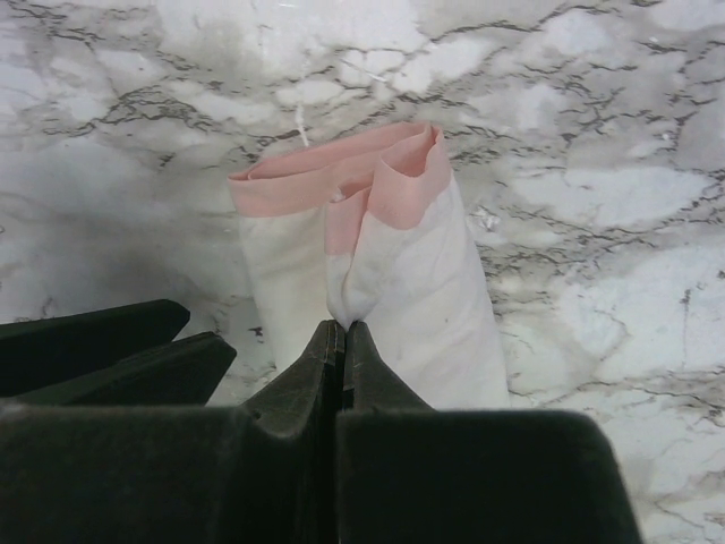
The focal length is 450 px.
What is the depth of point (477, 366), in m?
0.197
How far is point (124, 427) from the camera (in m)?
0.032
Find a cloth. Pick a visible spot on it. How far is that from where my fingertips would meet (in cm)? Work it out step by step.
Where the fingertips would meet: pixel (348, 333), depth ≈ 14.9 cm
Cloth: pixel (356, 235), depth ≈ 14.4 cm
Ahead = object depth − fingertip depth = 14.4 − 14.9 = -0.5 cm
Right of the fingertips ≈ 0.3 cm
Down from the fingertips ≈ -3.2 cm
Total distance = √(ahead² + right² + down²) = √((-0.5)² + 0.3² + (-3.2)²) = 3.3 cm
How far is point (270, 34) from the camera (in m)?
0.157
